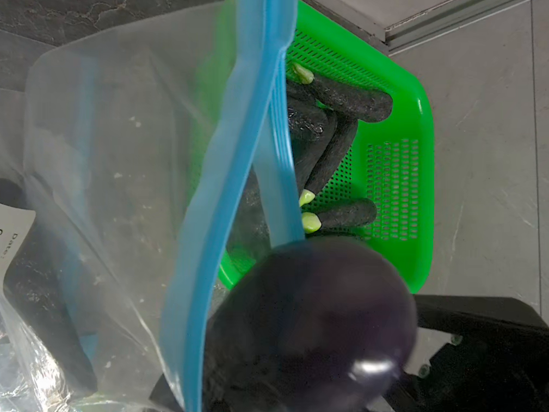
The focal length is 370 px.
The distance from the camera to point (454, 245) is 0.678 m.
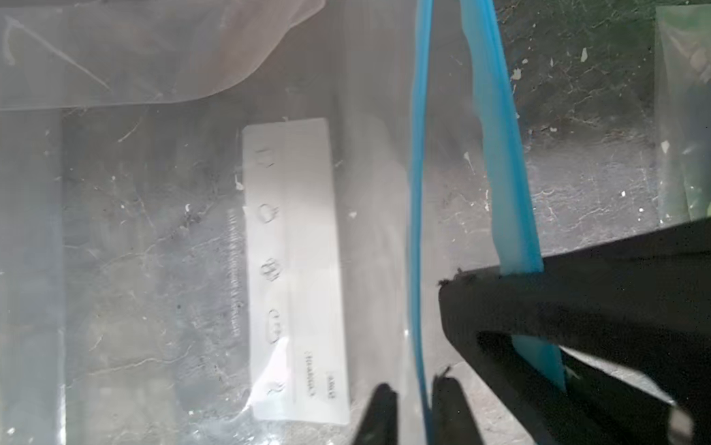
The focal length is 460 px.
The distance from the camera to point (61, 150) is 0.255 m.
